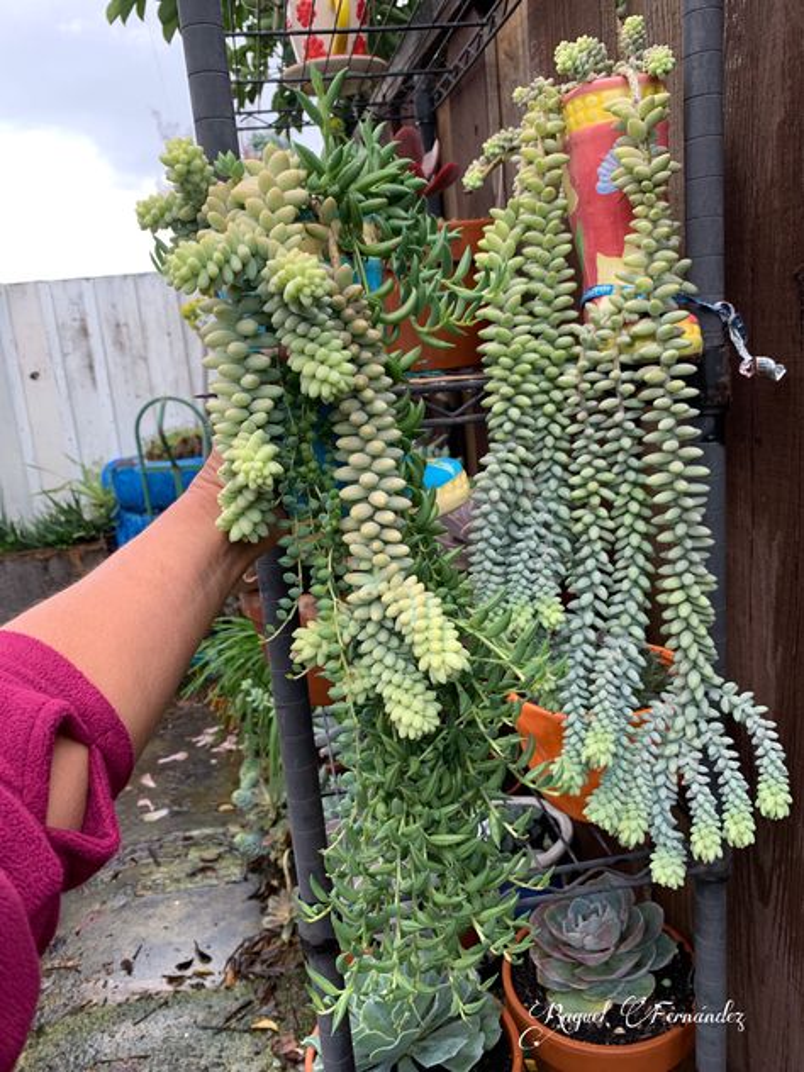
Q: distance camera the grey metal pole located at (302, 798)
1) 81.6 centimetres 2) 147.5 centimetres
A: 1) 81.6 centimetres
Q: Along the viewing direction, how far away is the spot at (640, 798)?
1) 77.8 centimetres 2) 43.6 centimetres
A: 1) 77.8 centimetres
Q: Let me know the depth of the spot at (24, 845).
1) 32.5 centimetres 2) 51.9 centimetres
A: 2) 51.9 centimetres
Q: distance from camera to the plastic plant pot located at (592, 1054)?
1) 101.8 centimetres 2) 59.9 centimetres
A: 1) 101.8 centimetres
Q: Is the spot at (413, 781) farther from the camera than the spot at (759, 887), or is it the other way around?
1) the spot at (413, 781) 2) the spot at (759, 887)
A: 2) the spot at (759, 887)
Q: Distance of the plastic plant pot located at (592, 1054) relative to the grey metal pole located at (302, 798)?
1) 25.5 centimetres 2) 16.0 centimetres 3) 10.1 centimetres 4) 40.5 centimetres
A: 4) 40.5 centimetres
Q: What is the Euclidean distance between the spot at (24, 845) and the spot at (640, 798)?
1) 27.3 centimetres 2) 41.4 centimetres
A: 2) 41.4 centimetres
